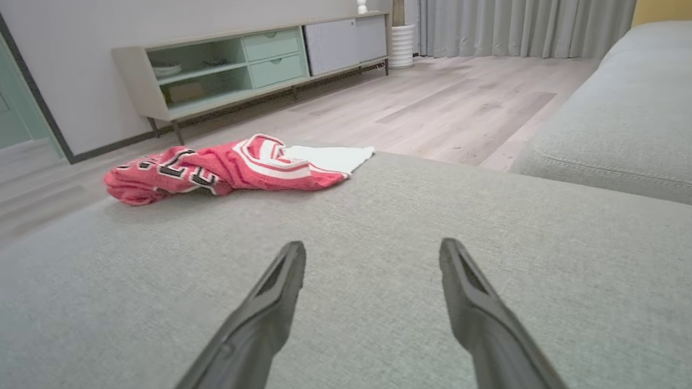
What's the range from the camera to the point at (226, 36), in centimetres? about 195.9 centimetres
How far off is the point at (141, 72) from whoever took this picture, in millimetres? about 1774 millimetres
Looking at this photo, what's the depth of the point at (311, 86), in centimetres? about 300.5 centimetres
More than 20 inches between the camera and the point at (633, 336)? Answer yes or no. no
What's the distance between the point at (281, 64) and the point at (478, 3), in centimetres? about 230.8 centimetres
